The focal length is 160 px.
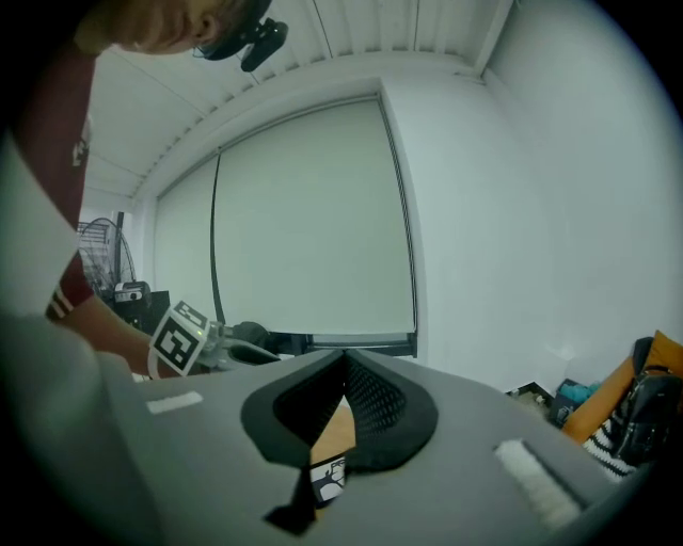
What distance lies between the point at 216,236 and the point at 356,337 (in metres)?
1.634

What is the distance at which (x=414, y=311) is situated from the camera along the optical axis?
3.247ft

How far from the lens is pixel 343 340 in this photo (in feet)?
4.450

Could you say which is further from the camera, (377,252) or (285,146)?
(285,146)

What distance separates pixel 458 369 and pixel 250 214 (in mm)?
1875

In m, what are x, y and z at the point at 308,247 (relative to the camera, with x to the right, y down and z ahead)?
(-0.241, -0.153, 1.119)

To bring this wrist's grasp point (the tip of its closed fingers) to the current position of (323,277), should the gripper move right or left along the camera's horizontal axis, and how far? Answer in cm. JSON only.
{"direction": "left", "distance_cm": 12.5}

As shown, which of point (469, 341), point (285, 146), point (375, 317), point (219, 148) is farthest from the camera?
point (219, 148)

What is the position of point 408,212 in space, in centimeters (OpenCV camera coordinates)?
(42.7, -37.3, 98.3)

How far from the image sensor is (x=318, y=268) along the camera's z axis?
1109 mm

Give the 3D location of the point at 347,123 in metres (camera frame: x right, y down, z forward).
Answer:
(0.035, -1.192, 1.044)

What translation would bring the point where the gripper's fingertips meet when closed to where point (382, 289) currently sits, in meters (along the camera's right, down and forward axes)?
(0.265, 0.078, 0.924)

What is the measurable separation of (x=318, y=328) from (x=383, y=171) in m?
1.218

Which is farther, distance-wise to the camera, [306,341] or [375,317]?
[306,341]

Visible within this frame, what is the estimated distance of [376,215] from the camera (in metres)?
1.026

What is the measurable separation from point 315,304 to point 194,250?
152.6cm

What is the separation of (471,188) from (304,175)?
1130mm

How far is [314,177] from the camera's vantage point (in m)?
1.101

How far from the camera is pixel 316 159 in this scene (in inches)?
43.18

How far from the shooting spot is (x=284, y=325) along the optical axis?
1180 mm

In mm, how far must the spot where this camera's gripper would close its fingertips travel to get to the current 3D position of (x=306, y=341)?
1363

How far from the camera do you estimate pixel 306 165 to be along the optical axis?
1.112 metres

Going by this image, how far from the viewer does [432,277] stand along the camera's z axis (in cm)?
78.4

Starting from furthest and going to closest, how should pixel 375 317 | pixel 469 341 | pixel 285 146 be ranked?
pixel 285 146, pixel 375 317, pixel 469 341

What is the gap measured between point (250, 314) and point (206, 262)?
74.8cm

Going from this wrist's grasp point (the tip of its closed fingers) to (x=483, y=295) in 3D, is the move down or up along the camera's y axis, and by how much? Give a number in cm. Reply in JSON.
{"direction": "down", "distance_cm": 9.4}
